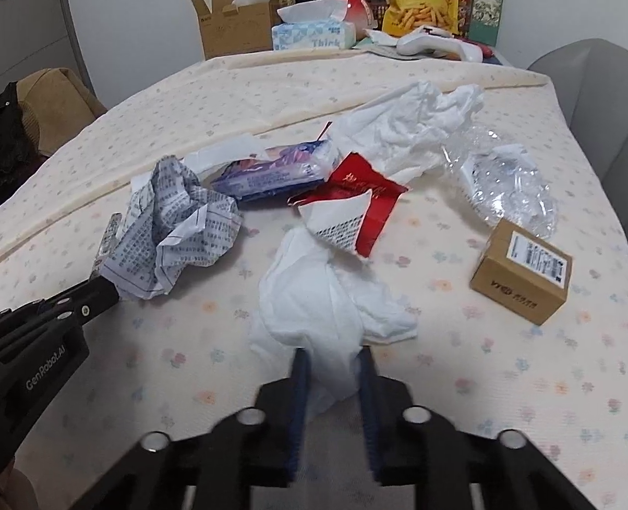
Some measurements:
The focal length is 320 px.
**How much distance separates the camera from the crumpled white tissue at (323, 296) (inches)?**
approx. 4.9 inches

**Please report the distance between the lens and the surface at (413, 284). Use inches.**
approx. 6.2 inches

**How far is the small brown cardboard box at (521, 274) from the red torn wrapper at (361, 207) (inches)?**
approx. 3.2 inches

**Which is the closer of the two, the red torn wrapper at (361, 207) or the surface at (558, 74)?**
the red torn wrapper at (361, 207)

